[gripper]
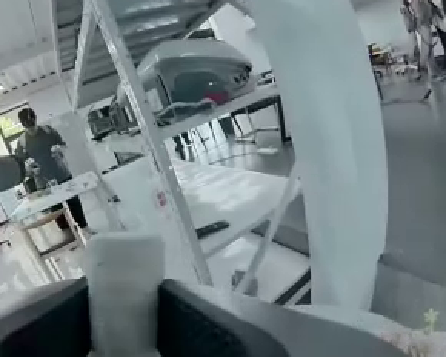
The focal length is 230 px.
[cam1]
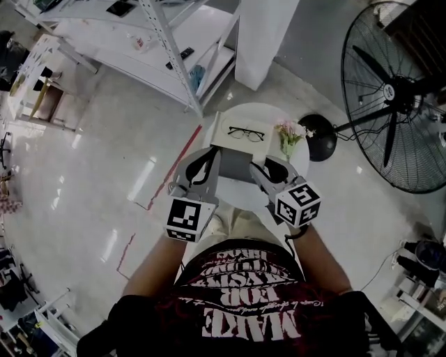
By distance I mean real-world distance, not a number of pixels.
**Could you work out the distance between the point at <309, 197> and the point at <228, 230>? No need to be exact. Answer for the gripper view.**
30 centimetres.

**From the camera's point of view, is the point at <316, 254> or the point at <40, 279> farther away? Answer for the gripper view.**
The point at <40, 279>.

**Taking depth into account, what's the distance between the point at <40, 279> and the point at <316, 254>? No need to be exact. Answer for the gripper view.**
246 centimetres.

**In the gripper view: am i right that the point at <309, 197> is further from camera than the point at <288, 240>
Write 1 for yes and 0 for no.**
0

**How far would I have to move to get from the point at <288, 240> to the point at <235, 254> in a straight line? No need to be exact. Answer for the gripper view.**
31 centimetres.

